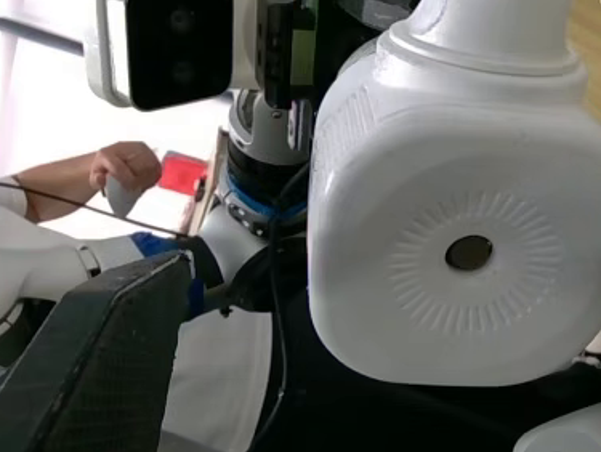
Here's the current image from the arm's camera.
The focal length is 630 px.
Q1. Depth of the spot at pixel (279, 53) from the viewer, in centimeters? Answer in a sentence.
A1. The distance between the lens and the spot at pixel (279, 53) is 20.8cm.

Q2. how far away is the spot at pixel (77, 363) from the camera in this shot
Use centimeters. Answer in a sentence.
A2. The spot at pixel (77, 363) sits 6.8cm from the camera.

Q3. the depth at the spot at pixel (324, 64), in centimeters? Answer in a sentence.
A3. The distance from the camera to the spot at pixel (324, 64) is 21.8cm.

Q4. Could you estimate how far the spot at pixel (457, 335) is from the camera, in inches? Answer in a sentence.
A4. The camera is separated from the spot at pixel (457, 335) by 4.4in.

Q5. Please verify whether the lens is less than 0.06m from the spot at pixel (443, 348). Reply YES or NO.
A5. NO

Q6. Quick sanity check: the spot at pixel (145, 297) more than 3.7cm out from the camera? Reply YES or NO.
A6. YES

